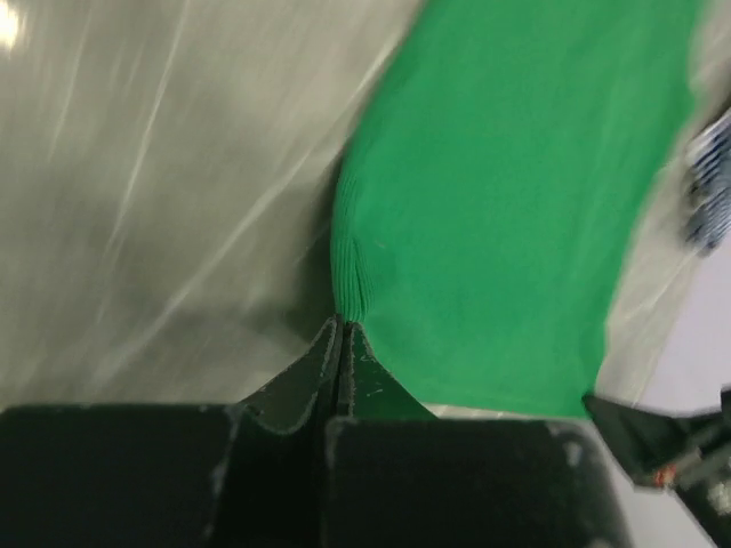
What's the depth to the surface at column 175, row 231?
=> 16.4 centimeters
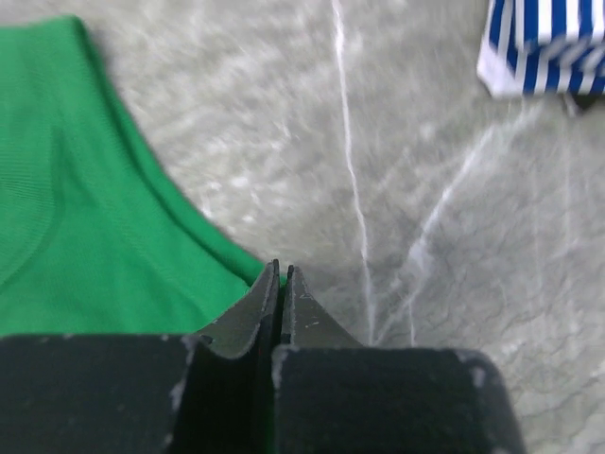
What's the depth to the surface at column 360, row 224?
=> 18.5 centimeters
